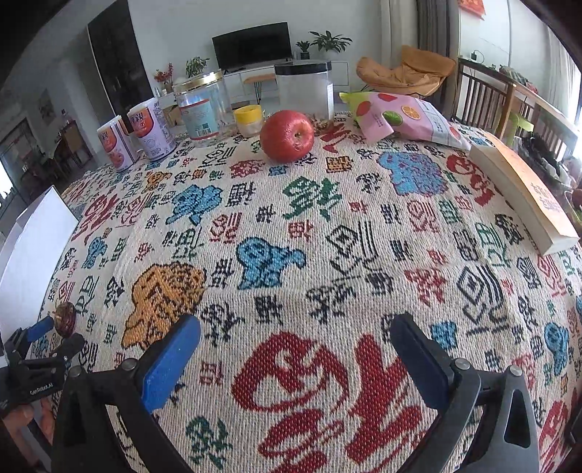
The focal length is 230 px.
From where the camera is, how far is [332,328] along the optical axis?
0.141m

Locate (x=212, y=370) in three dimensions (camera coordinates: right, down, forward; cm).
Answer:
(-5.5, 9.3, 13.1)

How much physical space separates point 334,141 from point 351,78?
2.523m

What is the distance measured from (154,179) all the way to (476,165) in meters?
0.519

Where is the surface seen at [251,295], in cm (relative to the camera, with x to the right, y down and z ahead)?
(-2.9, 4.2, 15.8)

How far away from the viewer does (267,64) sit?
2091 millimetres

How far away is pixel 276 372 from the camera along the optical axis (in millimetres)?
127

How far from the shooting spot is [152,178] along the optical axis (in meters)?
0.327

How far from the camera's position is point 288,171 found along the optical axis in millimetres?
267

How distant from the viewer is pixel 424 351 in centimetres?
7.0

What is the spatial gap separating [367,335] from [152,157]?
452mm

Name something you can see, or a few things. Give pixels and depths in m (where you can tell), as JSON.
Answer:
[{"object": "plastic tub", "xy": [305, 90], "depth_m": 0.278}, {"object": "snack bag", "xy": [400, 120], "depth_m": 0.264}, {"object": "mangosteen", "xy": [66, 317]}, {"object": "yellow-lidded cup", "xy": [249, 120], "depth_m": 0.332}, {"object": "red apple", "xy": [287, 136], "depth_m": 0.241}, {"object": "book", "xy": [525, 193]}]

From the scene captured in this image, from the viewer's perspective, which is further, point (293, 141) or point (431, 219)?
point (293, 141)

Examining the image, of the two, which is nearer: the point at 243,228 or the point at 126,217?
the point at 243,228

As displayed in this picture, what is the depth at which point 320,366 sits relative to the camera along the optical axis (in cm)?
12.7

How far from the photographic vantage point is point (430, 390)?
0.192 ft

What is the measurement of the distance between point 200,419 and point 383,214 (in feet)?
0.750
